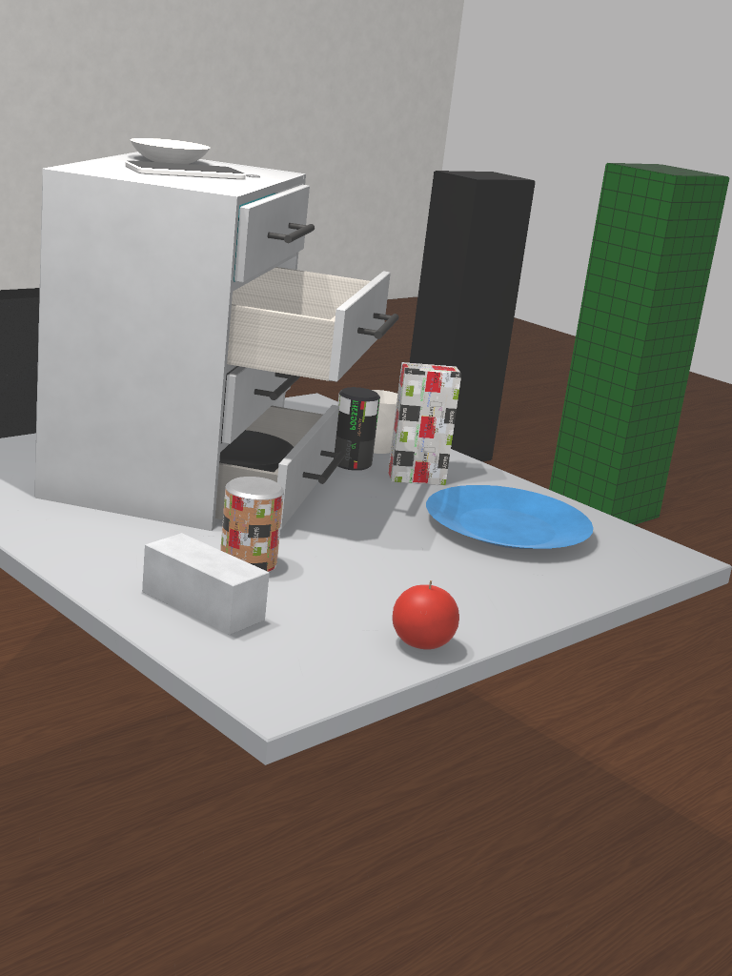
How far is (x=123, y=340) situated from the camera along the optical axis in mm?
1650

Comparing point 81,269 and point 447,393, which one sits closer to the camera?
point 81,269

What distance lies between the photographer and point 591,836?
2419 millimetres

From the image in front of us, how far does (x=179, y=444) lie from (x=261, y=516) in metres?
0.20

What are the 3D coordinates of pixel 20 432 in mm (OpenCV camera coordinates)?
(-871, -141, 3160)

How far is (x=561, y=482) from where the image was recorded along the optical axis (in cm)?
406.8

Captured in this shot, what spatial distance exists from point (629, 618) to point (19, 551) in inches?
31.21

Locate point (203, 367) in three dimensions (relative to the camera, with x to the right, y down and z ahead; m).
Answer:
(-0.212, -0.158, 1.639)

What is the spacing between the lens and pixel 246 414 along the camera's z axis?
1739 millimetres

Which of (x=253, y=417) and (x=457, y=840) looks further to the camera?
(x=457, y=840)

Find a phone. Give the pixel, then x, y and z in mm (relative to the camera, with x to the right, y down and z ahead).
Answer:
(184,170), at (-245, -428, 1688)

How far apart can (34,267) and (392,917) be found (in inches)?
155.92

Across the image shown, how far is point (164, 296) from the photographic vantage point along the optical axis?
5.312 ft

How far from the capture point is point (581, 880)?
228.6 cm

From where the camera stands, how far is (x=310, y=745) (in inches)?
50.37

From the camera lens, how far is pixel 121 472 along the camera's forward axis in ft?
5.62

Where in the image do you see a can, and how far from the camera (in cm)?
(356, 427), 198.5 cm

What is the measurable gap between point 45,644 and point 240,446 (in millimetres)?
1152
